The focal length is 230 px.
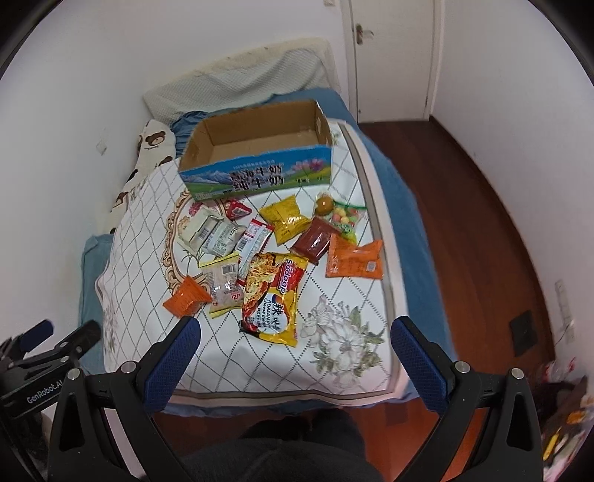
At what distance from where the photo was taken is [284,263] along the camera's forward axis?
0.421m

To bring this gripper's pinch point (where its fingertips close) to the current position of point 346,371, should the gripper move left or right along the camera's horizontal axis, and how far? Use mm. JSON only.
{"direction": "right", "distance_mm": 91}

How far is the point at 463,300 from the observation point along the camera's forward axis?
39.52 inches

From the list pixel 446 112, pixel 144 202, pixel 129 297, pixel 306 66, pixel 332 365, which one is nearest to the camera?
pixel 332 365

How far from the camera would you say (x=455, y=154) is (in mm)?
1556

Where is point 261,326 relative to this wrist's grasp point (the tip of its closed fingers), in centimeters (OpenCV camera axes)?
(-6.1, 10.1, 26.6)

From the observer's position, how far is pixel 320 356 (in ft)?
1.215

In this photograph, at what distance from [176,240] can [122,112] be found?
143.1 cm

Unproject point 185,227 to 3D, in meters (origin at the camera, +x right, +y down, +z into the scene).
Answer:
(-0.270, -0.056, 0.515)

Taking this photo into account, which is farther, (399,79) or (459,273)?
(399,79)

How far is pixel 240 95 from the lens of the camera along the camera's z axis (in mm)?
1428

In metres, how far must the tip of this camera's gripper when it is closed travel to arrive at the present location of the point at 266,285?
0.285

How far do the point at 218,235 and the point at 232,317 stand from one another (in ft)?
0.583

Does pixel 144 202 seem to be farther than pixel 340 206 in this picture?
Yes

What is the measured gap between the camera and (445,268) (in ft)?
3.647

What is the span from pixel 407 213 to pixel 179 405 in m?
0.730

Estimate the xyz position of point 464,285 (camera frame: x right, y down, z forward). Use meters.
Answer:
(0.974, 0.203, 1.042)

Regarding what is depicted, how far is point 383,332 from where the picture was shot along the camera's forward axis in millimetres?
376

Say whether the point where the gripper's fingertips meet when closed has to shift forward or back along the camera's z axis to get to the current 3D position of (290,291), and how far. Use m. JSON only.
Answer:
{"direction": "forward", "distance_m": 0.272}

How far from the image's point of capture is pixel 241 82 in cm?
134.0

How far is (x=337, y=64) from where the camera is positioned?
1350mm

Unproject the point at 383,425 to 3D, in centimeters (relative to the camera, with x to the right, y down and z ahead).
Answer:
(43.0, 85.2, 80.6)

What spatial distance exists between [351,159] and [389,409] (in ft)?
3.609

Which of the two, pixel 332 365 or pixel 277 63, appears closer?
pixel 332 365

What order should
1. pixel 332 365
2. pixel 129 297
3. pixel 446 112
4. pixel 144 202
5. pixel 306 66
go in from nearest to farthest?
pixel 332 365
pixel 129 297
pixel 144 202
pixel 306 66
pixel 446 112

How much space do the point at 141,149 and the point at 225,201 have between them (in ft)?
4.151

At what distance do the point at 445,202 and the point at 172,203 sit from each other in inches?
62.93
